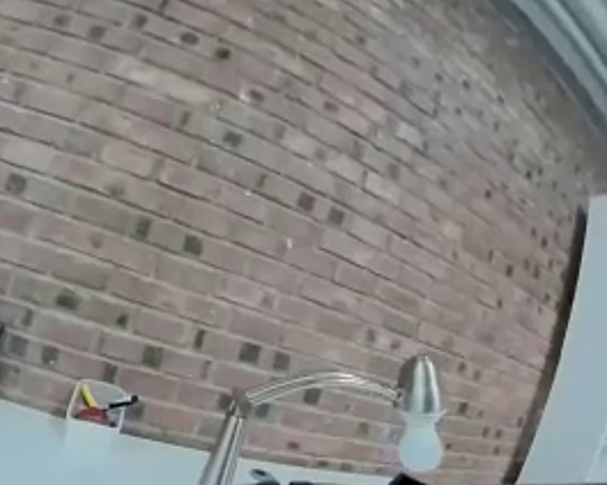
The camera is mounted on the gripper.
Seen from the camera, the point at (440, 214) lies at a depth of 36.6 in.
In this image, the depth of the brick wall at (235, 118) is roughly 28.4 in.
The point at (182, 21) appears at a camera distance of 27.3 in.
The estimated depth of the point at (162, 205) from the camera is 25.4 in.
Of the point at (373, 414) and the point at (463, 221), the one with the larger depth is the point at (463, 221).
The distance between the lens and the point at (378, 72) is 34.9 in.
The depth of the point at (389, 231) is 33.7 in.
